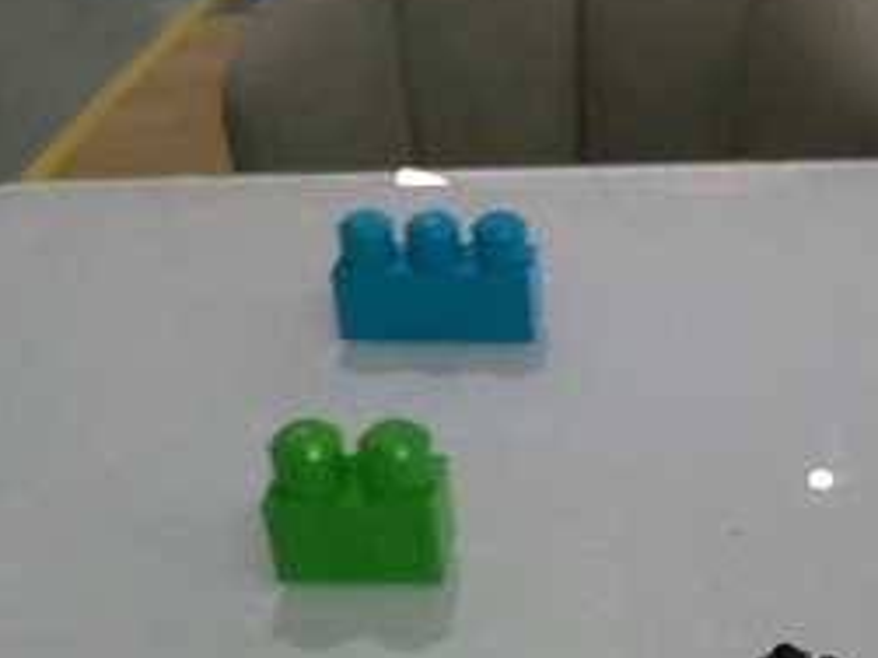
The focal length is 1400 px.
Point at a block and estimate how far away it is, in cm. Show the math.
Location: (432, 285)
Edge pixels: (334, 276), (536, 276)
Span in the image = 536 - 334 = 202 px
Physical span ≈ 9.6 cm
Distance = focal length × physical span / span in the image = 1400 × 9.6 / 202 = 66.5 cm
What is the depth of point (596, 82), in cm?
97.9
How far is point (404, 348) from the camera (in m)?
0.68
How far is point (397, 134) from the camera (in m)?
0.98
